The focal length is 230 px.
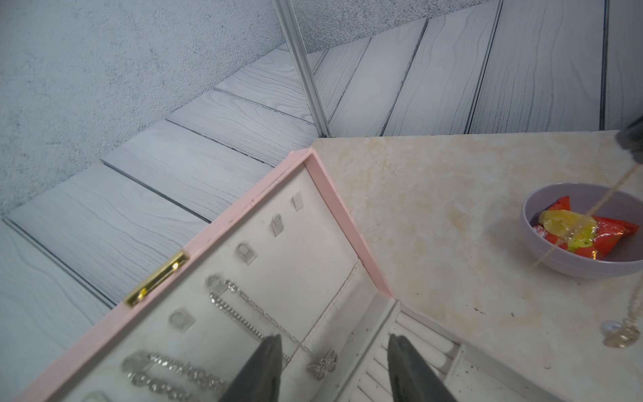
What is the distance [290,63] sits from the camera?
24.45 inches

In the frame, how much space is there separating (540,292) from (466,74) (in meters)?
0.430

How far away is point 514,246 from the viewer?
0.301 m

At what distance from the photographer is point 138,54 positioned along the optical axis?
1.270ft

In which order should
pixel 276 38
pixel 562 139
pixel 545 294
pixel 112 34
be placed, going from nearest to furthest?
pixel 545 294
pixel 112 34
pixel 562 139
pixel 276 38

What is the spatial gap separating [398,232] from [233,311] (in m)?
0.296

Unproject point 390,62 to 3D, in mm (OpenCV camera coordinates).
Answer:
(165, -308, 554)

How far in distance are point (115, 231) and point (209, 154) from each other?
19.8 centimetres

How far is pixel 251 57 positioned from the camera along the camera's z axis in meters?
0.551

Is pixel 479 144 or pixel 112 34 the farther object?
pixel 479 144

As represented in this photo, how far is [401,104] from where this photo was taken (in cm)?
59.3

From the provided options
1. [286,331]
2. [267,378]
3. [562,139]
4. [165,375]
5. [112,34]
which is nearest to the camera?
[267,378]

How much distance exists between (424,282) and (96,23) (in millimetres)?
576

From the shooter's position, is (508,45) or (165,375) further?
(508,45)

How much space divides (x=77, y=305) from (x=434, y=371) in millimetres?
480

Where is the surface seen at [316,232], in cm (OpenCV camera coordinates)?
(-0.3, 2.5, 18.4)

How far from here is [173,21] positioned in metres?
0.422

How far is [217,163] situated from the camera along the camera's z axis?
489 mm

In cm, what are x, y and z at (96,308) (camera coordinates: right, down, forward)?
(-34.7, 15.5, 35.4)

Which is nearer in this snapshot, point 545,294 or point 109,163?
point 545,294

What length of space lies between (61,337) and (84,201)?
182 millimetres

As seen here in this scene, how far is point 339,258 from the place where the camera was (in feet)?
0.671

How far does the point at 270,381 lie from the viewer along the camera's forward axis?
7.5 centimetres
